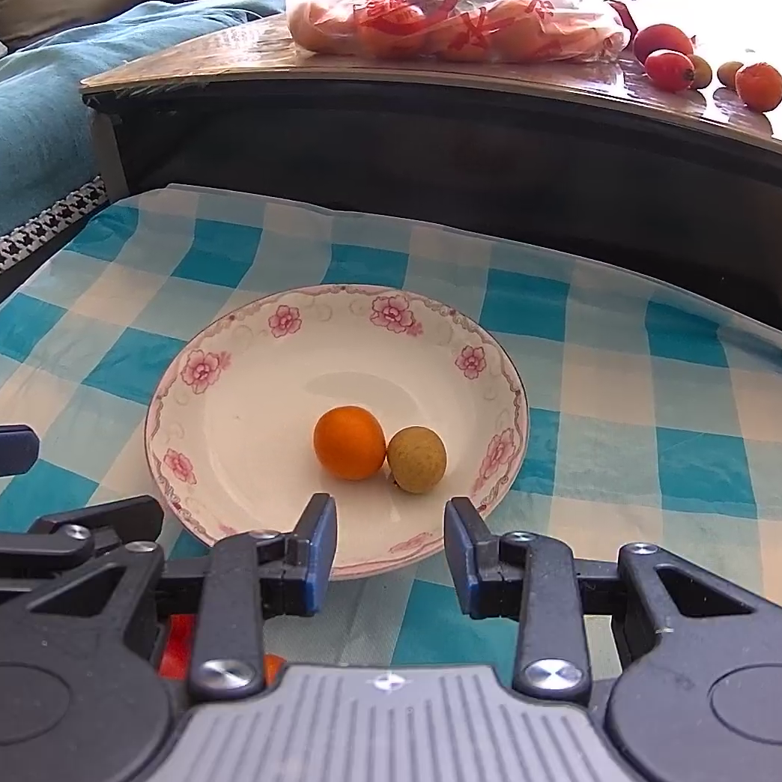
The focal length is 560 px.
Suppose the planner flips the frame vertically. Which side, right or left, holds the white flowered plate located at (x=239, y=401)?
left
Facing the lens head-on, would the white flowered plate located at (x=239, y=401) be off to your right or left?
right
